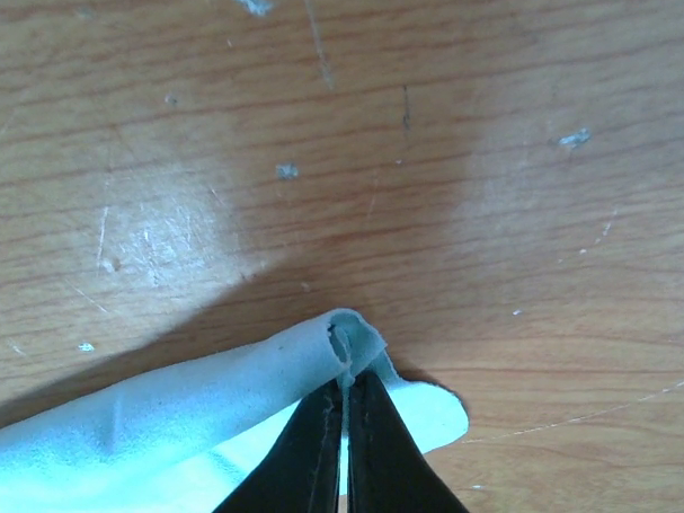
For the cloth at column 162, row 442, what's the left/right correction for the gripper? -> Left 3.9 centimetres
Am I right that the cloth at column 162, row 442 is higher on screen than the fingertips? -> No
